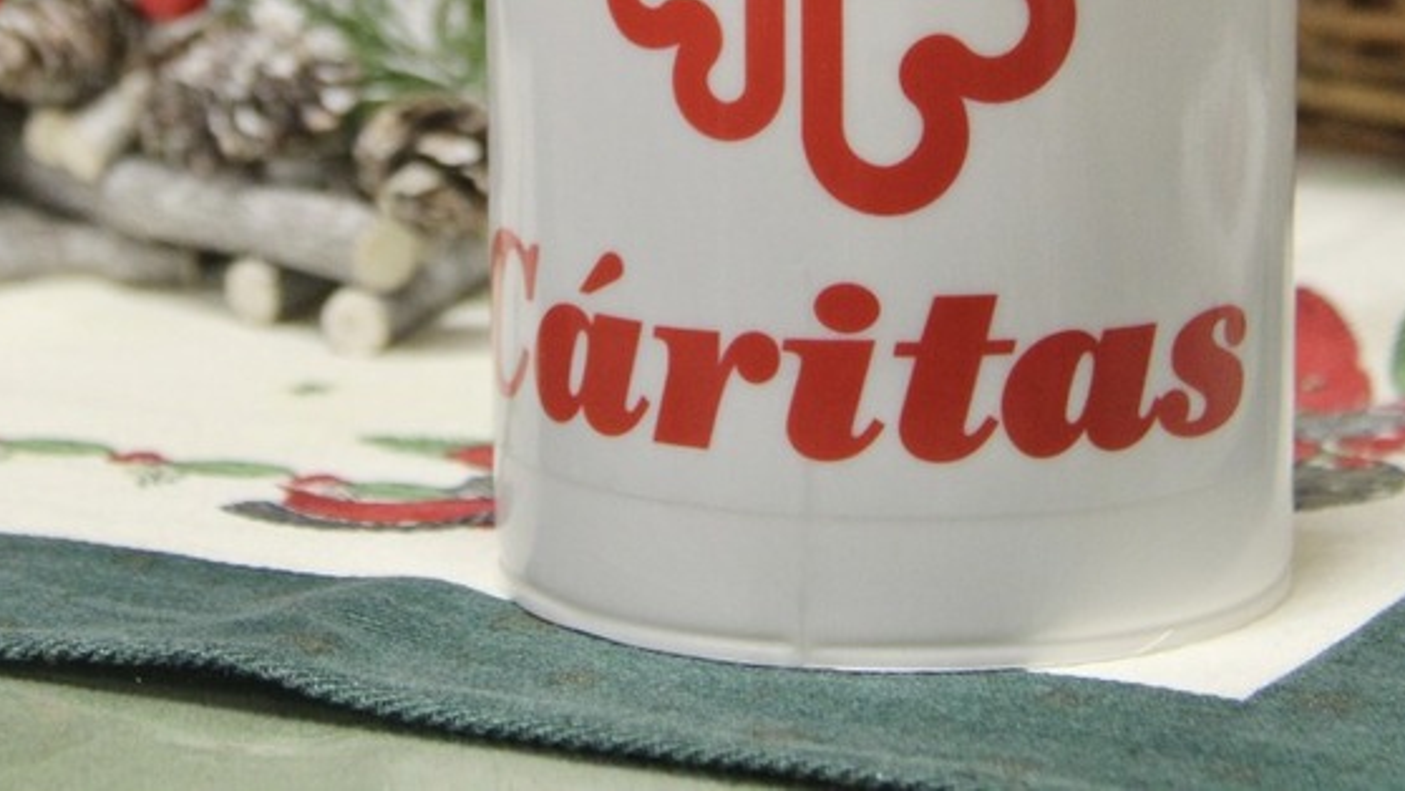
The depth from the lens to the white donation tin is 63.6 cm.
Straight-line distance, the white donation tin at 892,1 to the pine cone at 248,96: 17.4 cm.
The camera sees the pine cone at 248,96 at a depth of 78.6 cm.
